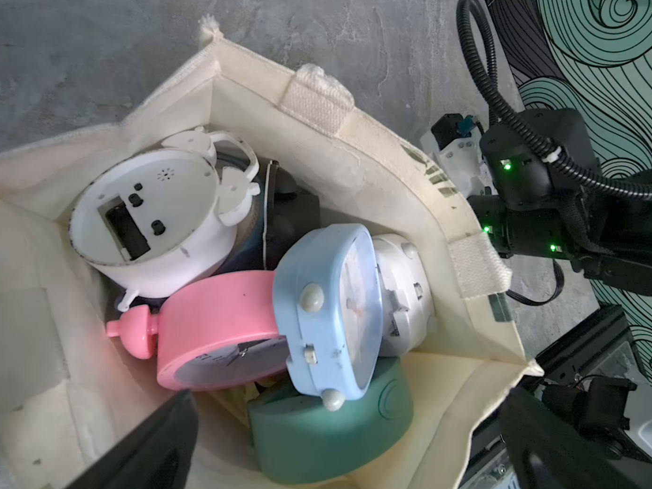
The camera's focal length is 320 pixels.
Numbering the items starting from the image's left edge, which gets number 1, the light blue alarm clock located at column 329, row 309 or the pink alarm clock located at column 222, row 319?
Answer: the pink alarm clock
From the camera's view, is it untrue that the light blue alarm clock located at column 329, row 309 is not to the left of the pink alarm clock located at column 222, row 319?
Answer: no
